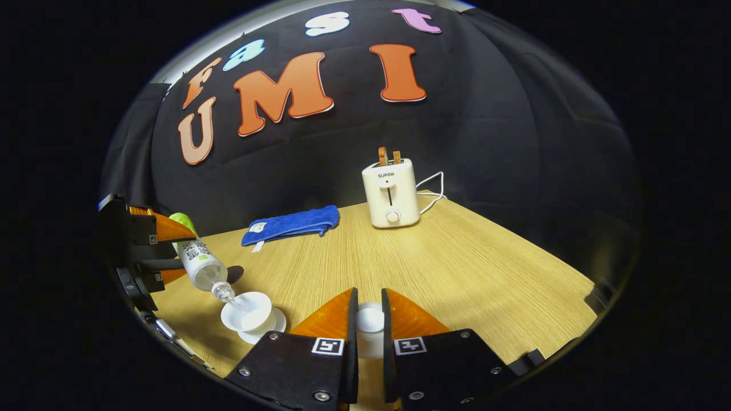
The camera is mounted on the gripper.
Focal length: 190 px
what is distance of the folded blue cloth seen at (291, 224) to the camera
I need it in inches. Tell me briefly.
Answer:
Estimated at 21.8 in.
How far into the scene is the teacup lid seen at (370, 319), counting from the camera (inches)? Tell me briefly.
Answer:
4.1 in from the camera.
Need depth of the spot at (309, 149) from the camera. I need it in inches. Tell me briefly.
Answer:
22.9 in, roughly.
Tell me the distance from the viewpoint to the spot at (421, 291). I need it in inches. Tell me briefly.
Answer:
Maybe 8.6 in.
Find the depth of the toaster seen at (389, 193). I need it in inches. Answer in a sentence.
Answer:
The depth is 16.0 in.
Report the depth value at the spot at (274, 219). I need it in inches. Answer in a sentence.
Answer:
It's about 24.4 in away.
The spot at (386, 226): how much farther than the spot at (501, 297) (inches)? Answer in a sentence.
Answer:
The spot at (386, 226) is farther by 11.2 in.
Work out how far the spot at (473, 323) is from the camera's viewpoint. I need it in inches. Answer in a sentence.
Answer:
I'd say 5.4 in.
